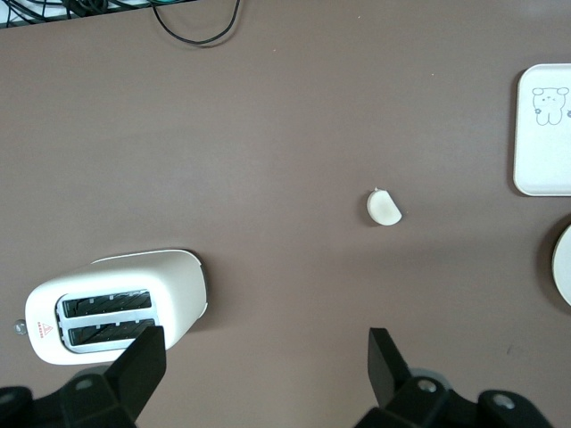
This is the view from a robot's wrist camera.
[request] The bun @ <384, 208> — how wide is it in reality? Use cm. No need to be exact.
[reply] approx. 5 cm
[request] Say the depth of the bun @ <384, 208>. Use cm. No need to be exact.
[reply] approx. 58 cm
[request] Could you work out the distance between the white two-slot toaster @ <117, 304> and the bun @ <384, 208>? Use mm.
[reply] approx. 454 mm
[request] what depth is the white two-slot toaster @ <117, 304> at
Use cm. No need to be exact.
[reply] approx. 53 cm
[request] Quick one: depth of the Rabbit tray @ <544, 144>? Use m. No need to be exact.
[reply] approx. 0.59 m
